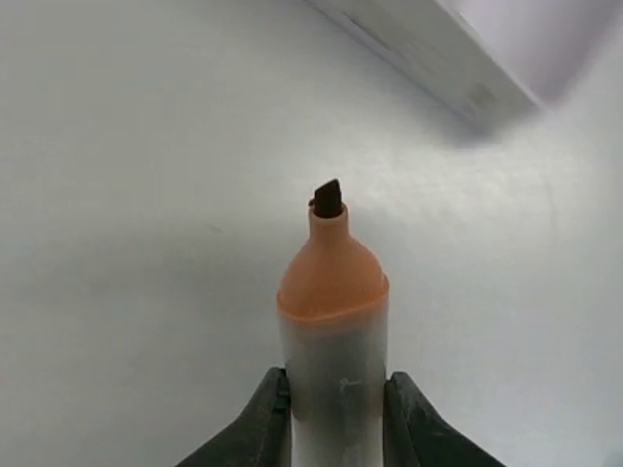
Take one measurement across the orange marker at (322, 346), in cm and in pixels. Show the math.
Actual size ≈ 2.1 cm
Edge pixels: (285, 346), (385, 346)
Apparent size = 385 − 285 = 100 px
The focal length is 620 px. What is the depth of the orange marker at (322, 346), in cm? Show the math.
Depth = focal length × actual size ÷ apparent size = 620 × 2.1 ÷ 100 = 13.0 cm
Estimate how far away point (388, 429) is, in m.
0.135
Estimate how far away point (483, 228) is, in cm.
26.2
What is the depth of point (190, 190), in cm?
25.8
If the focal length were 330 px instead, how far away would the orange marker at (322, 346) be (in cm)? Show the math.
Depth = focal length × actual size ÷ apparent size = 330 × 2.1 ÷ 100 = 6.9 cm
